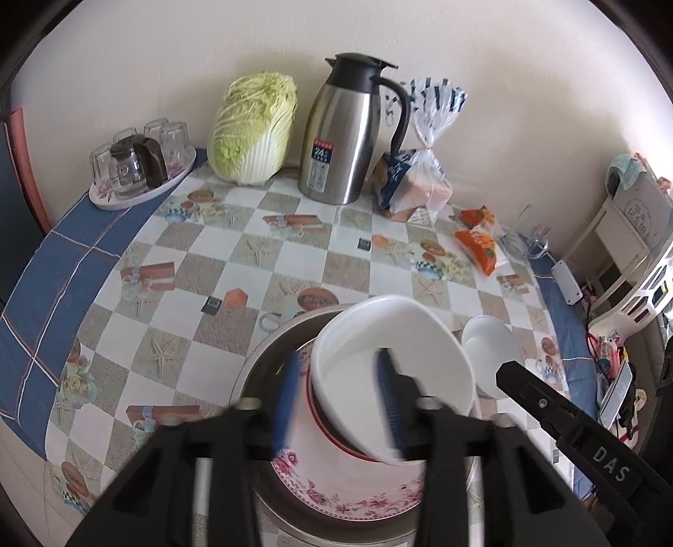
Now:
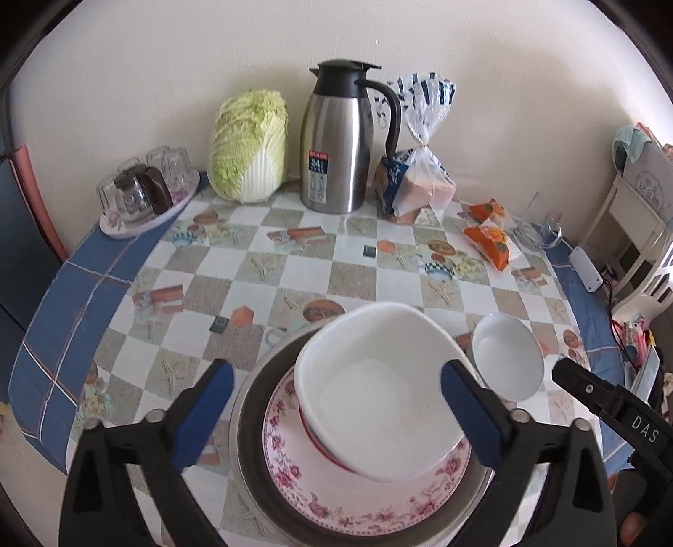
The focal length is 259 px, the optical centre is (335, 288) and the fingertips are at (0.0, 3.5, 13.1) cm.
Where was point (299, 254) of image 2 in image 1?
[295, 240]
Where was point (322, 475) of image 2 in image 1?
[321, 462]
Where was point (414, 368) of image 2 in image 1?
[417, 360]
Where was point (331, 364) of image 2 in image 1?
[338, 352]
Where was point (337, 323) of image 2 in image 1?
[351, 312]
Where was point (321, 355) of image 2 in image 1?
[334, 342]
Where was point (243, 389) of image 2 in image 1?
[243, 374]
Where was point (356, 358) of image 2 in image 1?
[362, 347]
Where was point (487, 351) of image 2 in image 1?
[474, 349]
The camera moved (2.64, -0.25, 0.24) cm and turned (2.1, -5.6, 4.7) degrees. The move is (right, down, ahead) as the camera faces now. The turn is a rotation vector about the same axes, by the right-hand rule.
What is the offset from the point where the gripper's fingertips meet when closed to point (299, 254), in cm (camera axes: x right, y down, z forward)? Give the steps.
In image 1: (295, 240)
Lens distortion: small
With the camera's turn undone = (295, 240) rotated by (-2.1, 5.6, -4.7) degrees = (317, 253)
Parallax in x = 317 − 299 = 18 px
Pixels from centre = 317 − 335 = -18 px
Depth = (focal length × move right − pixels from centre × move ahead) ÷ parallax = (259 × 2.64 − (-18) × 0.24) ÷ 18 = (683.76 − (-4.32)) ÷ 18 = 688.08 ÷ 18 = 38.2 cm
Right of the camera ≈ -5.4 cm
Down from the camera ≈ -5.2 cm
From the fingertips = (right, down, depth) − fingertips = (-5.4, -5.2, 38.2) − (0.0, 3.5, 13.1) = (-5.4, -8.7, 25.1) cm
Between the fingers? no
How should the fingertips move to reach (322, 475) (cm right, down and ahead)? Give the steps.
In image 1: (321, 462)
Lens distortion: too large to triangulate
Depth by eye ≈ 17.8 cm
Right of the camera ≈ -1.1 cm
Down from the camera ≈ 15.8 cm
From the fingertips = (right, down, depth) − fingertips = (-1.1, 15.8, 17.8) − (0.0, 3.5, 13.1) = (-1.1, 12.3, 4.7) cm
Between the fingers? no
